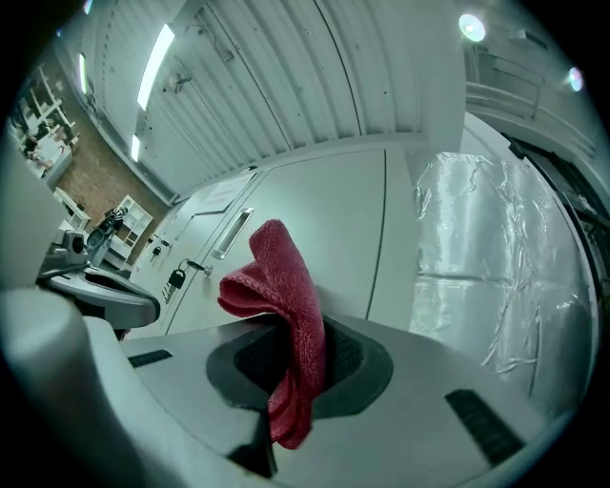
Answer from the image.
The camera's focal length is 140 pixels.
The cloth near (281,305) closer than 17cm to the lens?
yes

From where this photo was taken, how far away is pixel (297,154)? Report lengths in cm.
125.4

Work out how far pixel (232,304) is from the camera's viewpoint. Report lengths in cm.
8.1

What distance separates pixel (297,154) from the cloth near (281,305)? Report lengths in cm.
145.7

